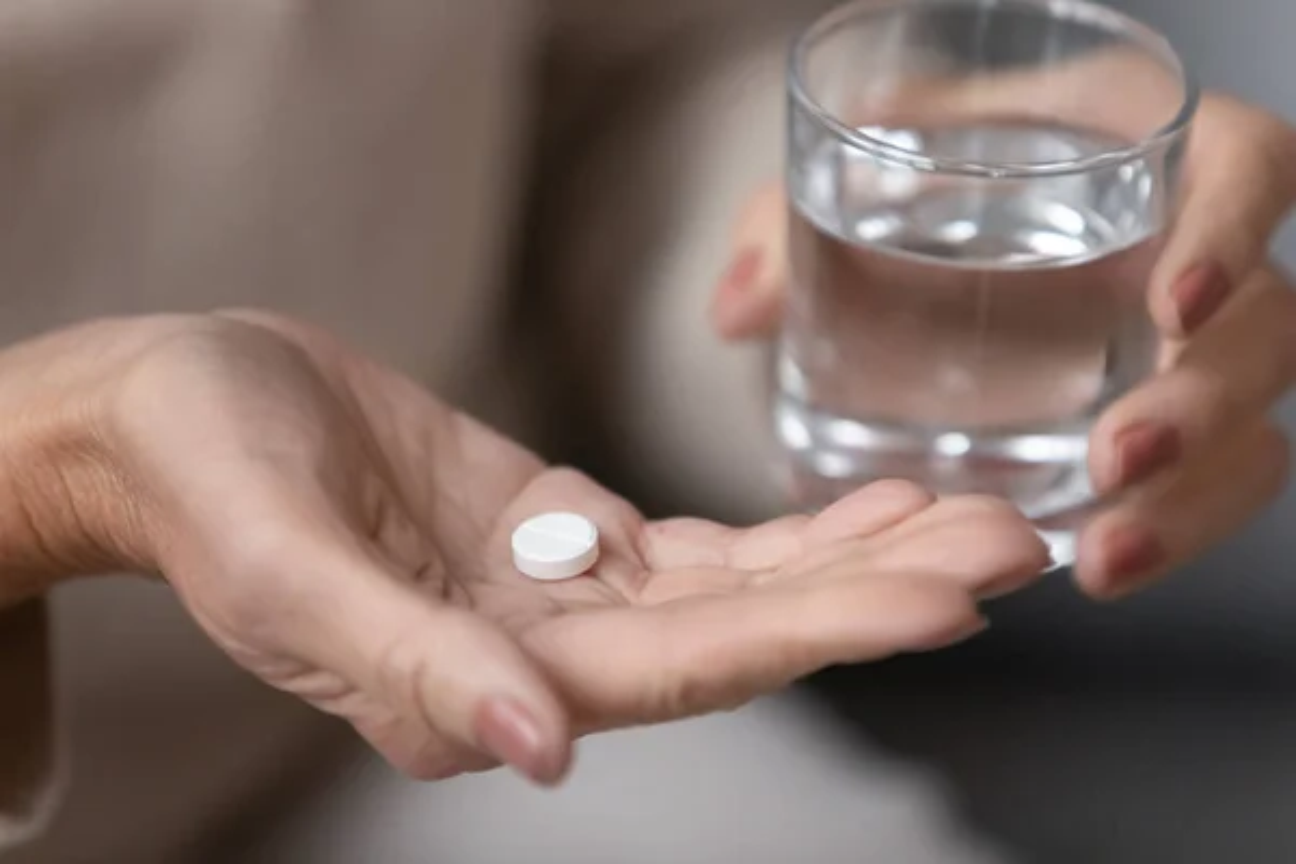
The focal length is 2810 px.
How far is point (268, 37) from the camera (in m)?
0.564
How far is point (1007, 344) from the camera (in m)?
0.489
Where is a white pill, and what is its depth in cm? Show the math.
Pixel: (556, 545)
Edge pixels: (515, 551), (597, 541)
Apparent span = √((597 − 515)² + (551 − 541)²) = 83 px
Actual span ≈ 1.3 cm
Depth = focal length × actual span ÷ apparent span = 2810 × 1.3 ÷ 83 = 44.0 cm
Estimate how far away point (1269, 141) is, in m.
0.534
